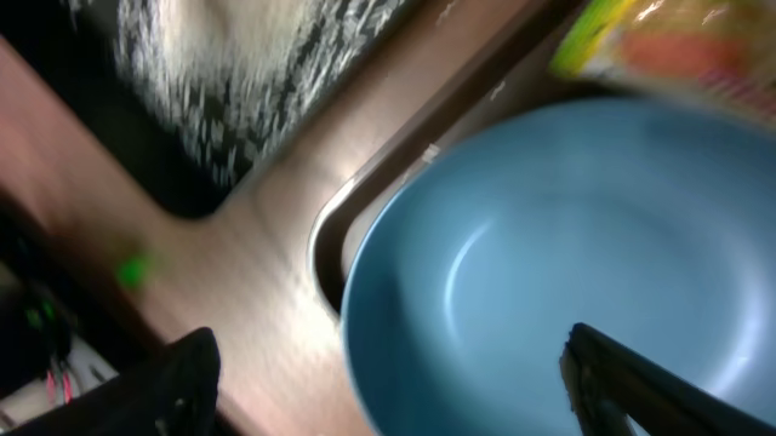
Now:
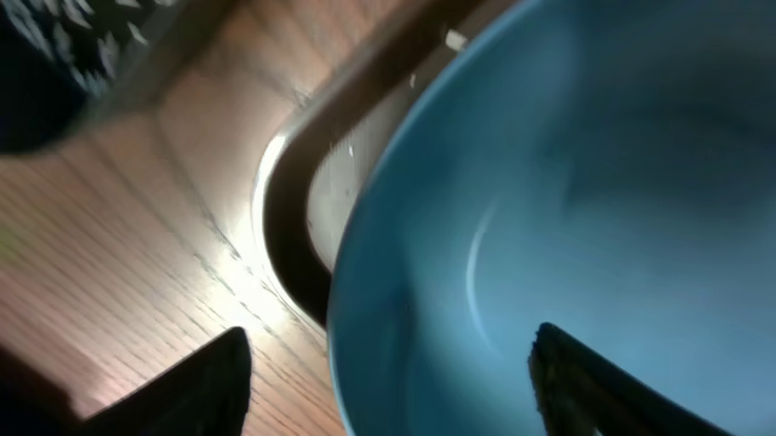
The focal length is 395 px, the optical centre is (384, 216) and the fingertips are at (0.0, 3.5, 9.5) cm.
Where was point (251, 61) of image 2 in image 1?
[311, 162]
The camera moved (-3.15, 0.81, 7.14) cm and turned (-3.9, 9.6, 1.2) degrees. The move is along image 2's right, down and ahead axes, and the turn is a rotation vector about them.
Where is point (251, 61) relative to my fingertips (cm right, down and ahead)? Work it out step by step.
Match in image 1: (311, 162)
Lens distortion: small
Without the rotation = (311, 162) rotated by (3.9, -9.6, -1.2) degrees = (237, 133)
Shift in y = 133 − 61 = 72 px
Pixels from centre = 133 − 216 = -83 px
Depth = (focal length × move down − pixels from centre × move ahead) / shift = (395 × 0.81 − (-83) × 7.14) / 72 = (319.95 − (-592.62)) / 72 = 912.57 / 72 = 12.7 cm
Right of the camera = (x − centre x) × depth / focal length = (251 − 384) × 12.7 / 395 = -4.3 cm
Down from the camera = (y − centre y) × depth / focal length = (61 − 216) × 12.7 / 395 = -5.0 cm
From the fingertips = (right, down, depth) − fingertips = (-4.3, -5.0, 12.7) − (0.0, 3.5, 9.5) = (-4.3, -8.5, 3.2) cm
Is that point where the fingertips would close? no
